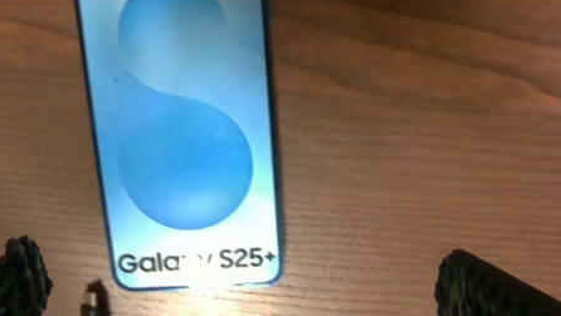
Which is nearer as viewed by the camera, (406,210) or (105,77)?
(105,77)

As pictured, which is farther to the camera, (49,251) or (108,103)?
(49,251)

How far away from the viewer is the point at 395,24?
0.166 meters

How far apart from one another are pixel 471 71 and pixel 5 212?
20.8cm

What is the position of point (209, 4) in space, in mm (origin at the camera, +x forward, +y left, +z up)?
(152, 27, 59)

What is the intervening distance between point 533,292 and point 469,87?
0.113 meters

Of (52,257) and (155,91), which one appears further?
(52,257)

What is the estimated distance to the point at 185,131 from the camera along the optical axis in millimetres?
161

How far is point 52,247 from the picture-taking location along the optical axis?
17.7cm

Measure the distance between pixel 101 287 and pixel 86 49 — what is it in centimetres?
10.6

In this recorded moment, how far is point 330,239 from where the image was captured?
0.605ft

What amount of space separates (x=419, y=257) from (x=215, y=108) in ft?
0.364

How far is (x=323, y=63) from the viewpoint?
167 mm

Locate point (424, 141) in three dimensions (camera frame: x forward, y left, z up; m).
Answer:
(0.177, -0.060, 0.007)

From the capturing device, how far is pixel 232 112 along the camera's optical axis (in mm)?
162

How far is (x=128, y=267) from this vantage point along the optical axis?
0.173m

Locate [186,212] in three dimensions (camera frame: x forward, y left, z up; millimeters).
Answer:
(168, 39, -22)

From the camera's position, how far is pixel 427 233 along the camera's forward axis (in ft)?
0.613

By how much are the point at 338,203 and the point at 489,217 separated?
66mm

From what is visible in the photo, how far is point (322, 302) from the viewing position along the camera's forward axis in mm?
191

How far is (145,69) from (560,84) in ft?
0.555
